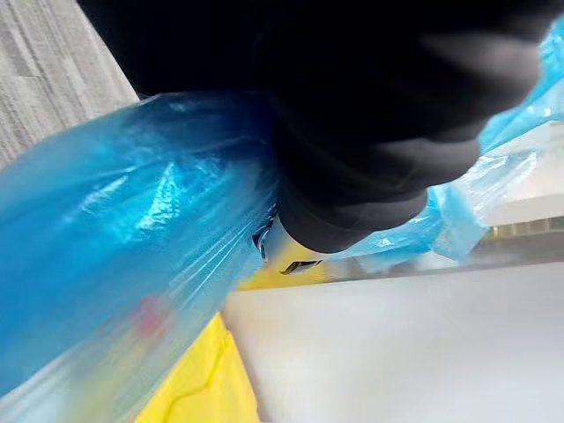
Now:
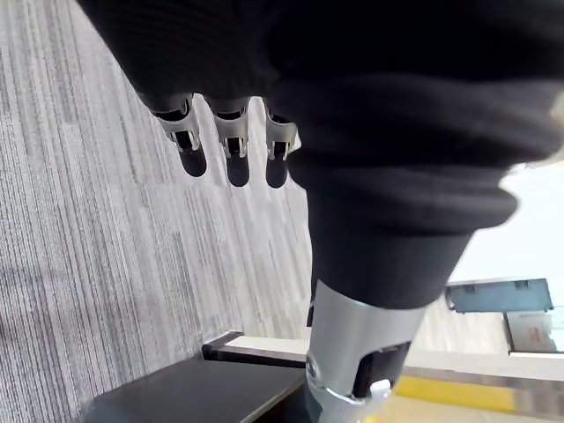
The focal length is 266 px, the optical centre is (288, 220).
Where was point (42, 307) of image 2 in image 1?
out of view
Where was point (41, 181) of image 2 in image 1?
out of view
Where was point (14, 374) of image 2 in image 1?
out of view
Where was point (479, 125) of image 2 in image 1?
on the gripper
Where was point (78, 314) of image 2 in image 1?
out of view
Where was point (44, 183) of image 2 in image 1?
out of view
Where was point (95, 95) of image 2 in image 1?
out of view
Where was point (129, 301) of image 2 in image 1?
out of view
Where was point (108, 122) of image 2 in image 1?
out of view
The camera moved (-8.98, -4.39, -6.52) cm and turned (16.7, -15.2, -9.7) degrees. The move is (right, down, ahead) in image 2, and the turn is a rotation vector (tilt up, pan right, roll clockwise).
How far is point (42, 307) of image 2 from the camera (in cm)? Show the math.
Match in image 1: out of view, so can't triangulate
Depth by eye: about 46.3 cm
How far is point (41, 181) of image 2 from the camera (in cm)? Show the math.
Match in image 1: out of view, so can't triangulate
Depth by eye: about 50.2 cm
